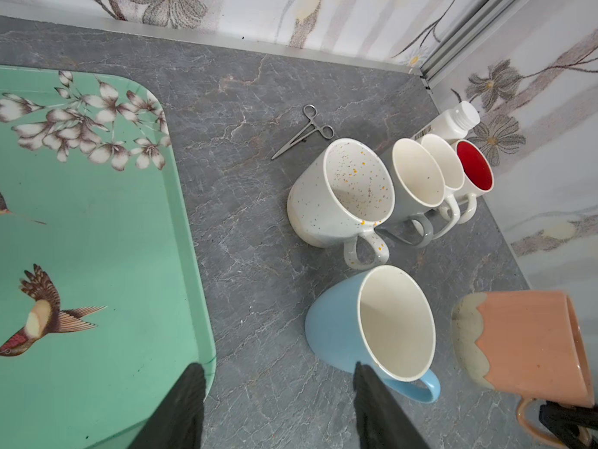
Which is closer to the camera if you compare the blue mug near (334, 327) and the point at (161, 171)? The blue mug near (334, 327)
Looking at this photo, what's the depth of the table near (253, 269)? Approx. 30.4 cm
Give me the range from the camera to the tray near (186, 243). Approx. 26.3 cm
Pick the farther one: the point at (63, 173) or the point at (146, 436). The point at (63, 173)
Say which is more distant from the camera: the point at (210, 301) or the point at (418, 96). The point at (418, 96)
